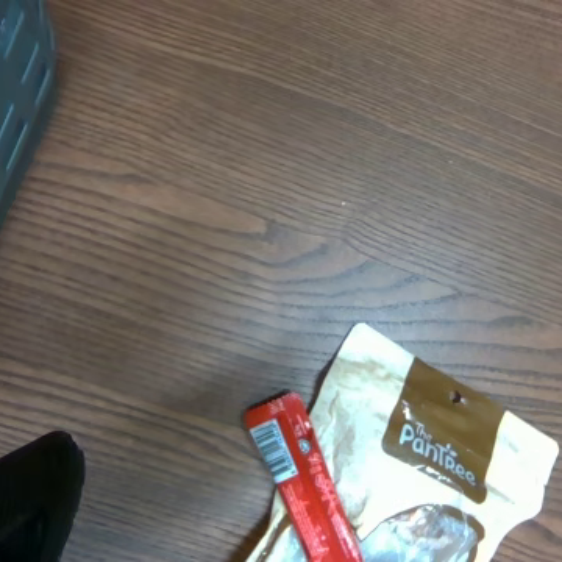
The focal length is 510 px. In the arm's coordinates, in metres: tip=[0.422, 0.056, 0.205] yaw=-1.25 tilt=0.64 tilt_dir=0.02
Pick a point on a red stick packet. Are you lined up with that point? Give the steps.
Red stick packet: at (280, 426)
Going straight down, the gripper lands at: (263, 392)
Error right in the image ~ 0.009 m
Error up in the image ~ -0.018 m
Image right, in the arm's axes = (cos(yaw), sin(yaw)) = (cos(-1.25), sin(-1.25)) = (0.315, -0.949)
Image up, in the arm's axes = (-sin(yaw), cos(yaw)) = (0.949, 0.315)
Move = error right * image right + error up * image up = 0.009 * (0.315, -0.949) + (-0.018) * (0.949, 0.315) = (-0.014, -0.014) m
Goal = tip + move = (0.422, 0.056) + (-0.014, -0.014) = (0.408, 0.042) m
Distance to move = sqrt((-0.014)**2 + (-0.014)**2) = 0.01980 m
Lined up (within 0.02 m)? 0.01980 < 0.02, so yes
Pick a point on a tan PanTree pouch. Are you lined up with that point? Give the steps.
Tan PanTree pouch: at (439, 461)
Going straight down, the gripper lands at: (263, 392)
Error right in the image ~ 0.098 m
Error up in the image ~ -0.037 m
Image right, in the arm's axes = (cos(yaw), sin(yaw)) = (cos(-1.25), sin(-1.25)) = (0.315, -0.949)
Image up, in the arm's axes = (-sin(yaw), cos(yaw)) = (0.949, 0.315)
Move = error right * image right + error up * image up = 0.098 * (0.315, -0.949) + (-0.037) * (0.949, 0.315) = (-0.004, -0.105) m
Goal = tip + move = (0.422, 0.056) + (-0.004, -0.105) = (0.418, -0.049) m
Distance to move = sqrt((-0.004)**2 + (-0.105)**2) = 0.105 m
Lined up (within 0.02 m)? 0.105 >= 0.02, so no
